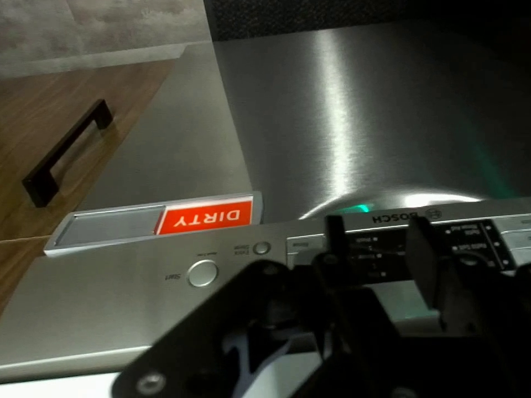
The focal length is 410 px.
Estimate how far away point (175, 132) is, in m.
0.506
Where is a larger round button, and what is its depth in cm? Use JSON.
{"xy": [202, 274], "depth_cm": 28.4}
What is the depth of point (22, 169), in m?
0.511
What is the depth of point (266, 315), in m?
0.111
